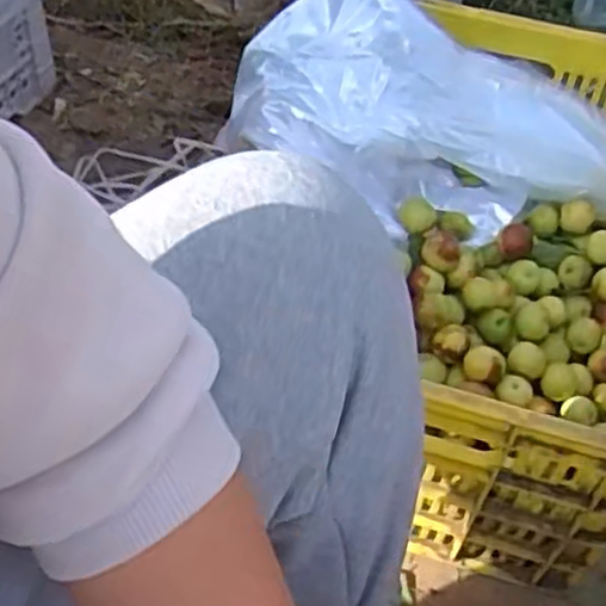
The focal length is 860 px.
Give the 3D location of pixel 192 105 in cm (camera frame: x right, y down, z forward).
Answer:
(-15.7, -28.2, 125.1)

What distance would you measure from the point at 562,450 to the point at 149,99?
852mm

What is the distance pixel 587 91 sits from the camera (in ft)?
3.203

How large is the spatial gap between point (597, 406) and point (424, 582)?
0.235 m

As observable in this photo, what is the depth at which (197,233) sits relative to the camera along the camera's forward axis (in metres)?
0.399

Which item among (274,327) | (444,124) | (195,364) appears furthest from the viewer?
(444,124)

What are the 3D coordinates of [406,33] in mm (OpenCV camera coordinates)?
(107, -276, 890)

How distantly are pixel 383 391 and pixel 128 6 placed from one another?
46.08 inches

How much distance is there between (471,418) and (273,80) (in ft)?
1.223

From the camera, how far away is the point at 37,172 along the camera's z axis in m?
0.274

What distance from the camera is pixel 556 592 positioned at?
2.653ft

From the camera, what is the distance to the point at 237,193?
1.342 feet

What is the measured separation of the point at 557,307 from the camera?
795 mm

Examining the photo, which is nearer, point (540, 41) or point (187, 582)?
point (187, 582)

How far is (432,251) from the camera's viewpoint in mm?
789

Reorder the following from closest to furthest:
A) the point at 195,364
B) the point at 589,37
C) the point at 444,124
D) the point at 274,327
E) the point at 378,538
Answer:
the point at 195,364 < the point at 274,327 < the point at 378,538 < the point at 444,124 < the point at 589,37

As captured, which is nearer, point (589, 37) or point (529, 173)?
point (529, 173)

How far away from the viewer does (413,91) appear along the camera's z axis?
2.685 feet

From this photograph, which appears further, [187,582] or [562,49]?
[562,49]

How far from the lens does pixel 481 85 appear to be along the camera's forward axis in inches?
36.64

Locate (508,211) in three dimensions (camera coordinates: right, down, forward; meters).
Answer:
(0.204, -0.089, 0.845)

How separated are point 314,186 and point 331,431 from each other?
118mm

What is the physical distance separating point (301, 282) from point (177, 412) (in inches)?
4.77
